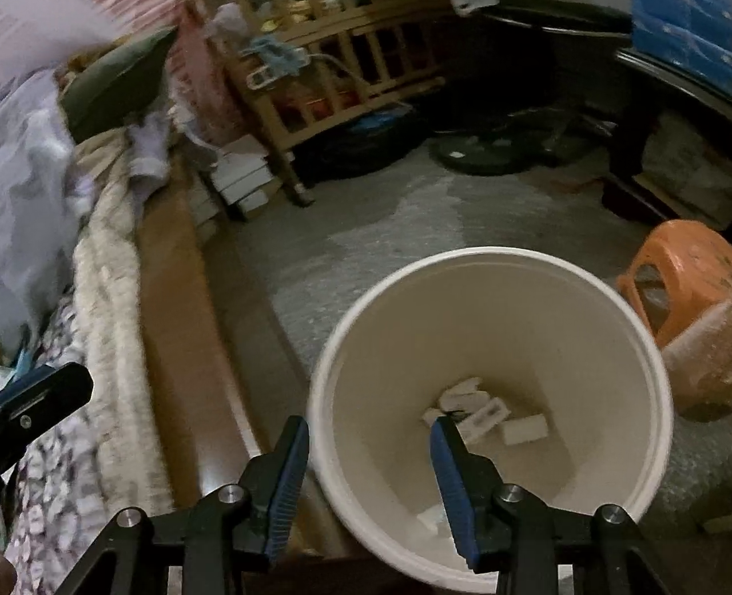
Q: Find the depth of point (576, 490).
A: 26.4 cm
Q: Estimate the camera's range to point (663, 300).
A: 54.1 cm
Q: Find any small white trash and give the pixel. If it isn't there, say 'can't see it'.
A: (481, 415)
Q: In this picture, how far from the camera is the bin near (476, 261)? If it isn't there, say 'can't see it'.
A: 29.8 cm
